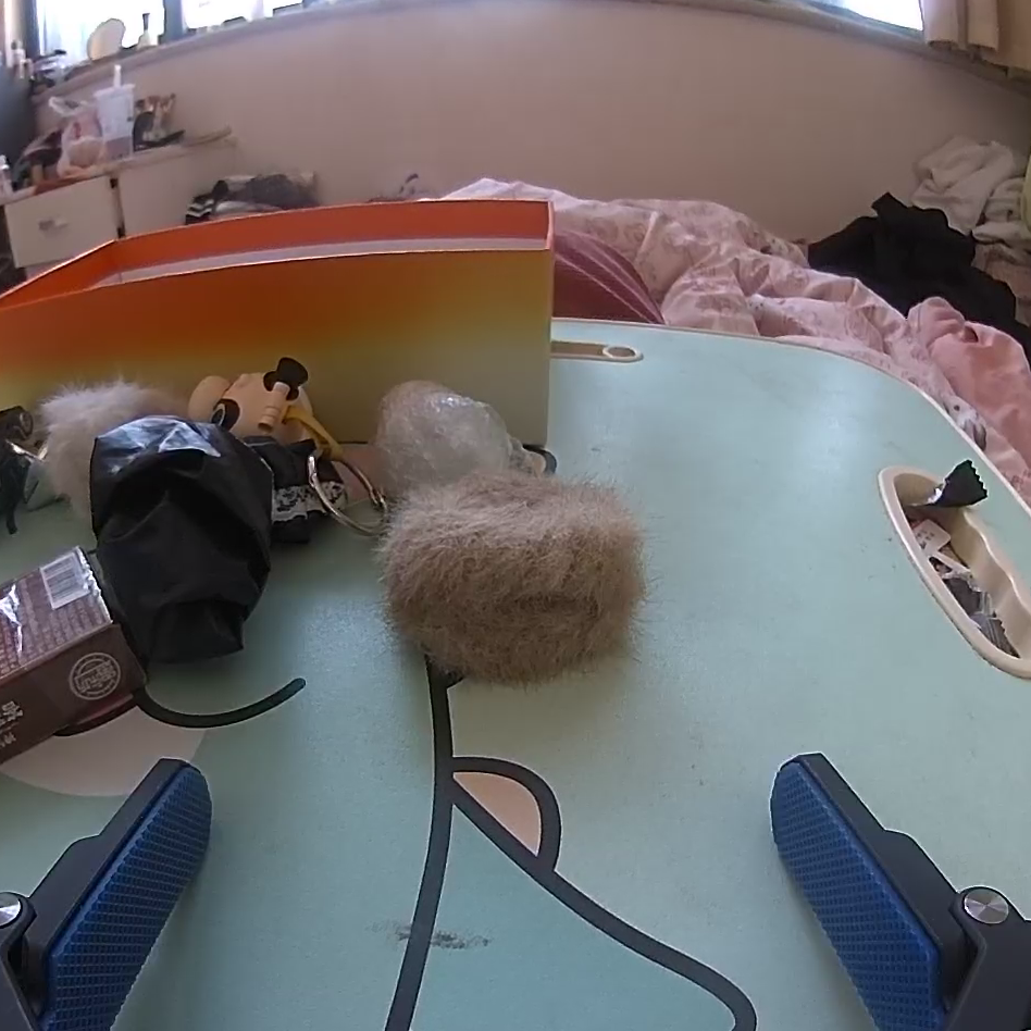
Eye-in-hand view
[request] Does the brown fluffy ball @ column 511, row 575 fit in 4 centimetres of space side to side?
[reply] nope
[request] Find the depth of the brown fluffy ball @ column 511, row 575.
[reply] 12.8 centimetres
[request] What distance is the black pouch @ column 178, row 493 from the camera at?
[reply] 12.5 centimetres
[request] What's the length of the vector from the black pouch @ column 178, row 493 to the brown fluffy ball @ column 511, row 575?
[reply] 7.0 centimetres
